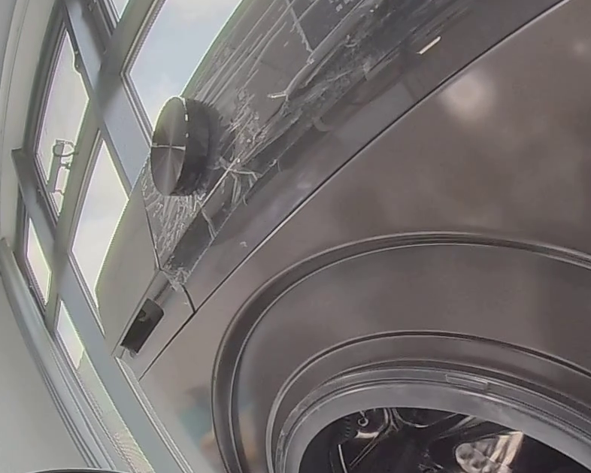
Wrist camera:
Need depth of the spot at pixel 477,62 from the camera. 130 mm
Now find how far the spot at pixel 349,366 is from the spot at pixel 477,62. 168 mm
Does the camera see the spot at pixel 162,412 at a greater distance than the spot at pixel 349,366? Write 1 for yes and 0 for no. 1
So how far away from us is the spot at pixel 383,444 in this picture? 542 mm
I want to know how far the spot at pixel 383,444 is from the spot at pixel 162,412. 342 mm
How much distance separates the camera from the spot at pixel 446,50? 136 mm
